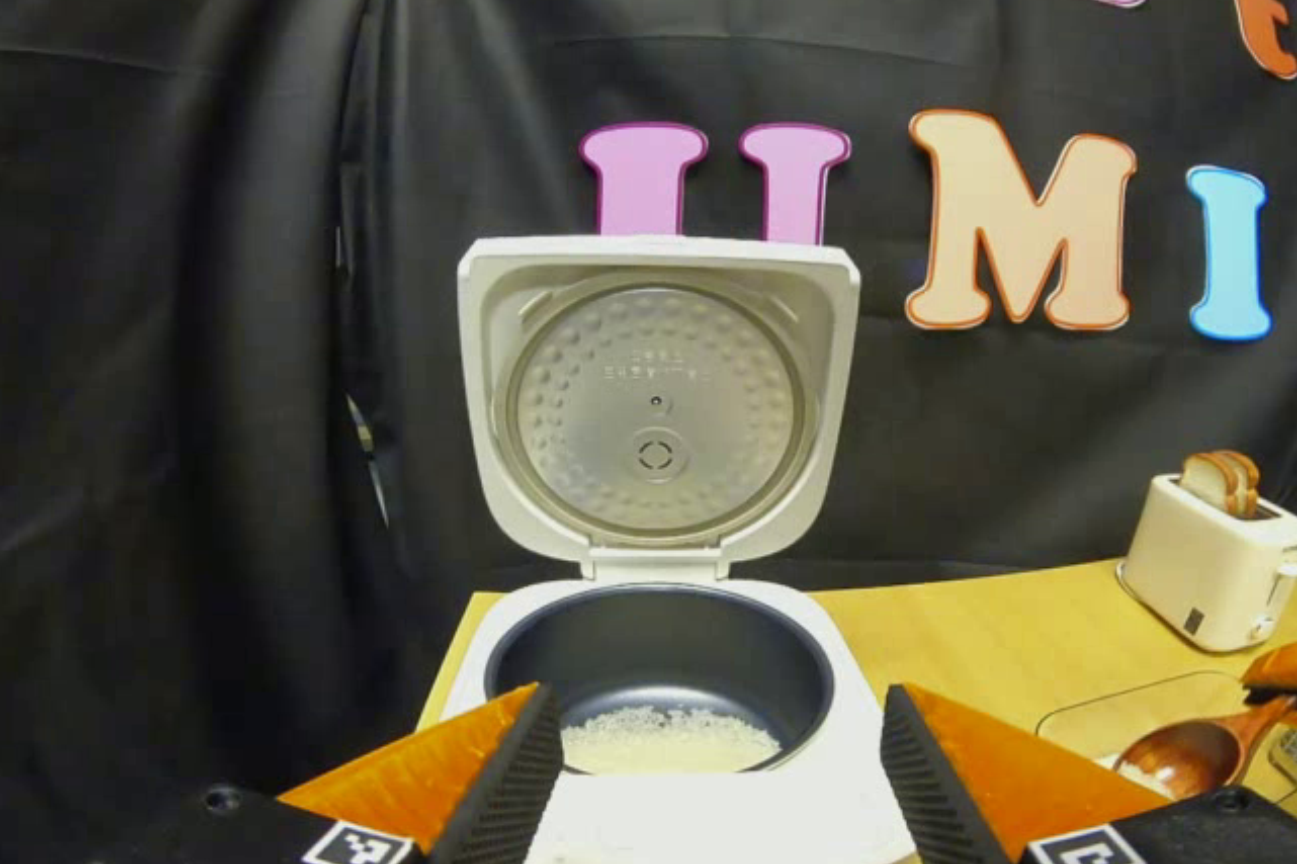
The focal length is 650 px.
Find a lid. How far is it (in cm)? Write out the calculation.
Pixel: (654, 347)
Edges: (468, 406), (842, 406)
Size in pixels = 842 - 468 = 374 px
Physical size ≈ 22.8 cm
Depth = focal length × physical size / size in pixels = 650 × 22.8 / 374 = 39.6 cm
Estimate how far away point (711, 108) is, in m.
0.656
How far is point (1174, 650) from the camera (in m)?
0.529
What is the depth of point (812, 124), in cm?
65.6
